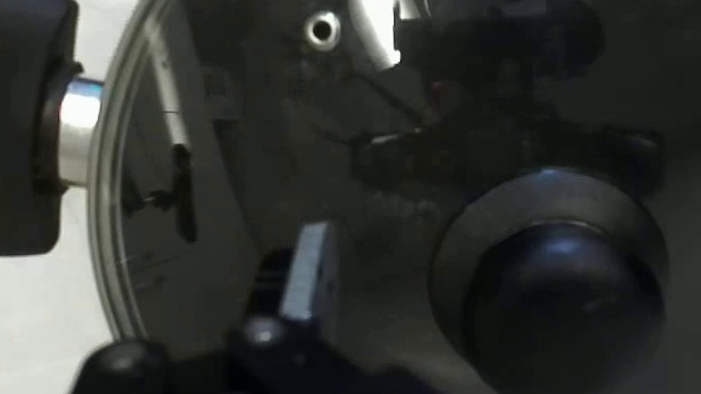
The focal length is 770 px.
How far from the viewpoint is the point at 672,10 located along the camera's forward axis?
18.1 cm

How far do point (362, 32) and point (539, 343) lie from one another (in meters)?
0.086

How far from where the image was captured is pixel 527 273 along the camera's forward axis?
0.517 ft

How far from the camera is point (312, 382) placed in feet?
0.345

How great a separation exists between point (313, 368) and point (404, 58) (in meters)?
0.100

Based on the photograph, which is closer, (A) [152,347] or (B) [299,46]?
(A) [152,347]

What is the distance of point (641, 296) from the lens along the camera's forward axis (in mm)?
156

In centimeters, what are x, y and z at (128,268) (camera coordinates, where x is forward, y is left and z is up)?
(23.5, 6.5, -2.1)

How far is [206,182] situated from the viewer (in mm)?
215

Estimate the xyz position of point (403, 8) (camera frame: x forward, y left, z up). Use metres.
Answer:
(0.186, -0.013, 0.046)

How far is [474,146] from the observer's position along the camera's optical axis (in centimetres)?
19.0

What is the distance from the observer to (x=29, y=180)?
23.5 centimetres

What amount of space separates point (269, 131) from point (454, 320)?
7.0 centimetres

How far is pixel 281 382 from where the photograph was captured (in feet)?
0.348

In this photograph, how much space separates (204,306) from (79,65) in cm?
8.1

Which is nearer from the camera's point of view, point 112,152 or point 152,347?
point 152,347

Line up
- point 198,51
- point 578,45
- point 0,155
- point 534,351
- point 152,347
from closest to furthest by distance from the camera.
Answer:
point 152,347 < point 534,351 < point 578,45 < point 198,51 < point 0,155

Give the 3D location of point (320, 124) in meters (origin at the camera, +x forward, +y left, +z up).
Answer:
(0.198, 0.008, 0.019)

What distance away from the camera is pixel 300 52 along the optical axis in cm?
19.5

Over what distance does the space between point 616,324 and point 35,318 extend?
29.9cm

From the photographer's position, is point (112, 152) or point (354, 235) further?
point (112, 152)

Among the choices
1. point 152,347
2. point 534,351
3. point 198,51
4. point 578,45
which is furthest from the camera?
point 198,51

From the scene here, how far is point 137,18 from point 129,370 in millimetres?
127
